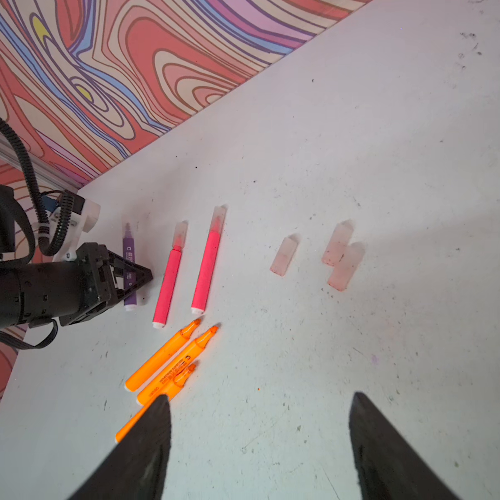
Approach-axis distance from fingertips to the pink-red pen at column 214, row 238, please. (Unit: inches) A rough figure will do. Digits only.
10
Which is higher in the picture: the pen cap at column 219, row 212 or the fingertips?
The pen cap at column 219, row 212.
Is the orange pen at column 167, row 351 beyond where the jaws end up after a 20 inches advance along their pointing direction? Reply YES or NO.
NO.
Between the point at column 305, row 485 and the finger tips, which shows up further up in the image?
The finger tips.
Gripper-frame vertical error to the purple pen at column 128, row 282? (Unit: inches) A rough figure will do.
down 5
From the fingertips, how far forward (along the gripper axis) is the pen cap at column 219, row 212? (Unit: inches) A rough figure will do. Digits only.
12
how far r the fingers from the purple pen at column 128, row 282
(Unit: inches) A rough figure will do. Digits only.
13
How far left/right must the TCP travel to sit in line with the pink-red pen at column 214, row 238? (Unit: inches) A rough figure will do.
left 2
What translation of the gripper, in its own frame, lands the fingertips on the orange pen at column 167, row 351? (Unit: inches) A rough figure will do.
left 4, then down 6, then forward 7
